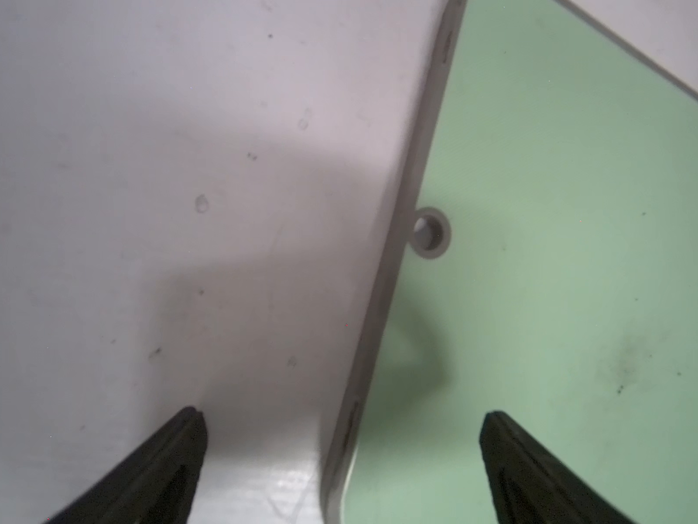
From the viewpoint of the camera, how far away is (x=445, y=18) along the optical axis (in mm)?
121

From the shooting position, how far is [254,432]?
10.1cm

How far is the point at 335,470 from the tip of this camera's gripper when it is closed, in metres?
0.021

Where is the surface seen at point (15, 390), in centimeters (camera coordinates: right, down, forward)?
(-9.6, 3.4, 8.5)

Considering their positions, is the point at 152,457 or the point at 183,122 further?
the point at 183,122

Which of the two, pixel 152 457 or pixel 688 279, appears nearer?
pixel 152 457

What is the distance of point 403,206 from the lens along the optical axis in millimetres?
110

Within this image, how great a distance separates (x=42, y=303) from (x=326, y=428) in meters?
0.096

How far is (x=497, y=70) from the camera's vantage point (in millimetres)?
121

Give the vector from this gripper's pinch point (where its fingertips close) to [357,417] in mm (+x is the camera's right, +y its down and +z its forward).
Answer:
(2, 1, 7)

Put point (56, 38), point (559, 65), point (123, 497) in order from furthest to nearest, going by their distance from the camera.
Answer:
1. point (559, 65)
2. point (56, 38)
3. point (123, 497)

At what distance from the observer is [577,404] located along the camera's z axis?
0.418 feet

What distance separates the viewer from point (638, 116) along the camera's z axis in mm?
141

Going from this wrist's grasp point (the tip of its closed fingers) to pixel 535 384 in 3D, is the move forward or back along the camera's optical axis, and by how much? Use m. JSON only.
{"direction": "forward", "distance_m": 0.026}

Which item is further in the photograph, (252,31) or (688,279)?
(688,279)

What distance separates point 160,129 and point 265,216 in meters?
0.042

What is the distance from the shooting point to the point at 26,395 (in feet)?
0.280

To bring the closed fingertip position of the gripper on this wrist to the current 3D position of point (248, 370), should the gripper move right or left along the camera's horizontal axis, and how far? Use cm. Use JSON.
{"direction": "left", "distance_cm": 3.5}

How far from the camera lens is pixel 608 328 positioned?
132mm

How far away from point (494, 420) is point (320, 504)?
67 millimetres

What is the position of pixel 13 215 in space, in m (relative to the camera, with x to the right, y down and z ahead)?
(-0.098, -0.013, 0.085)

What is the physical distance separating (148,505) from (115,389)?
3.6cm

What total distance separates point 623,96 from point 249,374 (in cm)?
20.2

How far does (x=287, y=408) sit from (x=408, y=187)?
0.287 feet

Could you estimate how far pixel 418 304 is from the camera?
110 mm

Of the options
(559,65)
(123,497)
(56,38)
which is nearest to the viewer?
(123,497)

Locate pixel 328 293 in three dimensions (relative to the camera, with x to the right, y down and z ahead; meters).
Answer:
(-0.008, 0.011, 0.108)
